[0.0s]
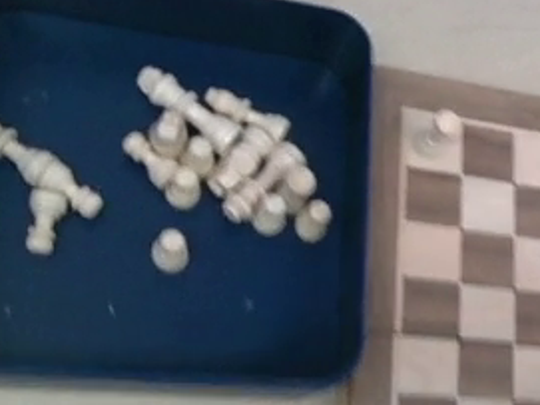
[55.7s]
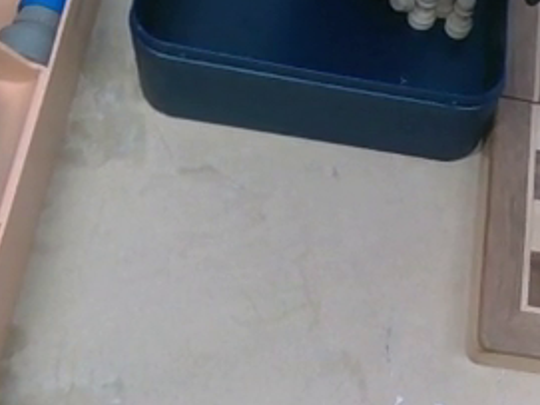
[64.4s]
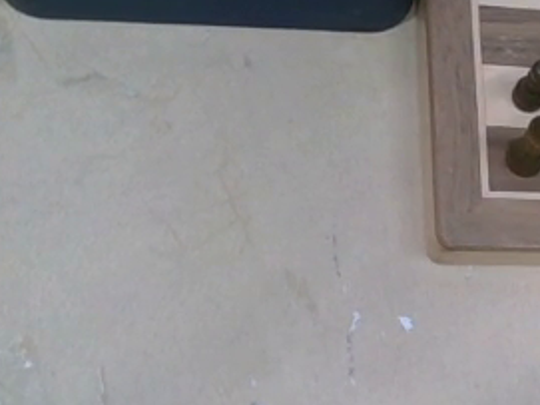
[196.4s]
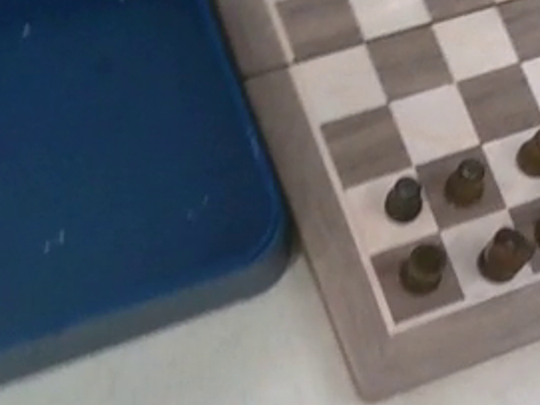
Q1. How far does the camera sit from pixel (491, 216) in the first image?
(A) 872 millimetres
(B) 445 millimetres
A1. B

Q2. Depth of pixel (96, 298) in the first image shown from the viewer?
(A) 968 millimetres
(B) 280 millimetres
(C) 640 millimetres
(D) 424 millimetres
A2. D

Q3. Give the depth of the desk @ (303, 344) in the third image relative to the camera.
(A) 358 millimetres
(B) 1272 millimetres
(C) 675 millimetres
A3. A

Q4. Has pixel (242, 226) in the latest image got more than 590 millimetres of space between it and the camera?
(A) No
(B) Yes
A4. A

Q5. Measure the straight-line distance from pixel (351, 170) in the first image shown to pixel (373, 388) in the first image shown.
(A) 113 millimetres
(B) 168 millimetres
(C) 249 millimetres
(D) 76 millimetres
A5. A

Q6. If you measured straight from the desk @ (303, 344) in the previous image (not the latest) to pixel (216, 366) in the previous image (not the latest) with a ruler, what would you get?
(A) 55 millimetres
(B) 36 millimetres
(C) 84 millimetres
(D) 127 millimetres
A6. B

